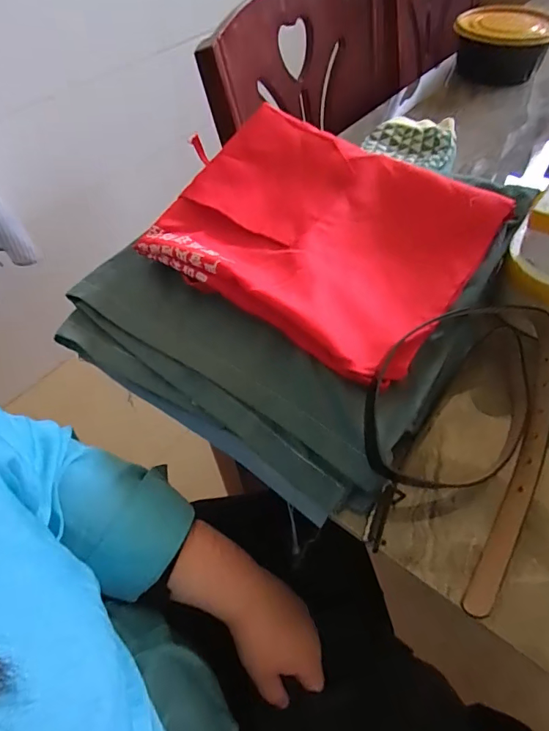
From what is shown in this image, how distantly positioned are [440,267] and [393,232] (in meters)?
0.06

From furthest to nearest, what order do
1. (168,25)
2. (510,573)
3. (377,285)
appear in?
(168,25) → (377,285) → (510,573)

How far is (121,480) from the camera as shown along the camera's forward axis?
15.22 inches

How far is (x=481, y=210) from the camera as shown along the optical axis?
17.15 inches

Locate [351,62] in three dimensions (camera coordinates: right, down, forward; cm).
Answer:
(14.0, -54.9, 81.0)

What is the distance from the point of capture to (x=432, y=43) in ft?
3.36

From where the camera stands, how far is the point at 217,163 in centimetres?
51.1

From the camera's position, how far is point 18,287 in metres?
1.33

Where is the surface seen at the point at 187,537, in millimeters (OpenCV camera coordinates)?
(-75, 149, 390)

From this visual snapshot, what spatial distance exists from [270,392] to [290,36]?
2.029 ft

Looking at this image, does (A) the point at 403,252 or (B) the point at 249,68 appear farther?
(B) the point at 249,68

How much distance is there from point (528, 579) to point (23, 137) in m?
1.44

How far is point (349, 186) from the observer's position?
0.49m

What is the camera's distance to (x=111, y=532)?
365 millimetres

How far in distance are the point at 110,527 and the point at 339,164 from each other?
1.402 feet

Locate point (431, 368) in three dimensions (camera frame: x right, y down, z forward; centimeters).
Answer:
(12.7, 0.2, 36.1)

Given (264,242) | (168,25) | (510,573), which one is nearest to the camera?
(510,573)

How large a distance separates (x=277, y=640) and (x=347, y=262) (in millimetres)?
353

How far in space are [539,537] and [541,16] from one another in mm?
908

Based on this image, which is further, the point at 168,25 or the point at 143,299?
the point at 168,25

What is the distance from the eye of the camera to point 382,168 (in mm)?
487

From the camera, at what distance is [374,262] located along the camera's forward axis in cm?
43.4

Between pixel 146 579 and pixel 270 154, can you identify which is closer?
pixel 146 579
